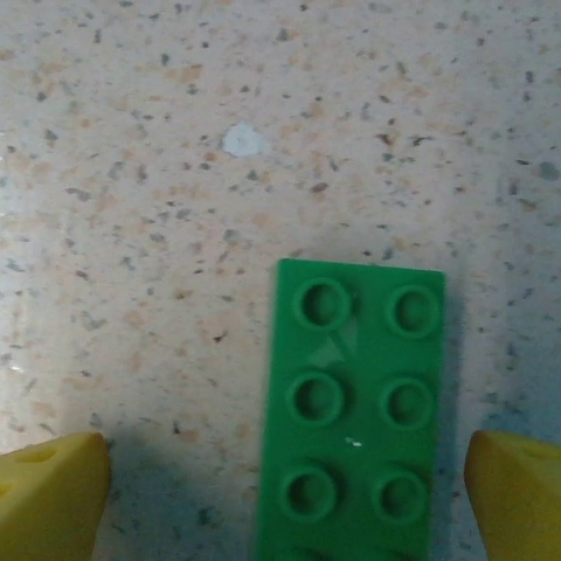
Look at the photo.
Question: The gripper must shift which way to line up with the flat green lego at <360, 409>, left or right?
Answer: right

